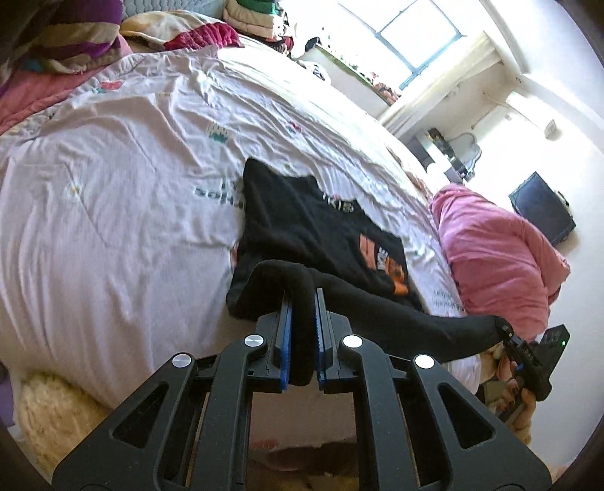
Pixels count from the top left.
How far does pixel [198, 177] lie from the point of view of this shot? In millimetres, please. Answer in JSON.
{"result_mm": 299}
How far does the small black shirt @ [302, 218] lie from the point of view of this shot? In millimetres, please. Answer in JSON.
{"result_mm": 343}
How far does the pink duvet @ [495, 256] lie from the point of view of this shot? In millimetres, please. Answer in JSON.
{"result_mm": 612}
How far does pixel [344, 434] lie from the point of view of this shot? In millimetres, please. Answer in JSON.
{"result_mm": 205}
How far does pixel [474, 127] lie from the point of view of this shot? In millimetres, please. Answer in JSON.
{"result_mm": 2372}
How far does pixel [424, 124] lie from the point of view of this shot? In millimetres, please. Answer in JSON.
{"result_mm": 2703}
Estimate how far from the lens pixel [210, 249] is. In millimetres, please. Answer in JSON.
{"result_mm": 245}
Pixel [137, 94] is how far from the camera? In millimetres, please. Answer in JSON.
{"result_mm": 289}
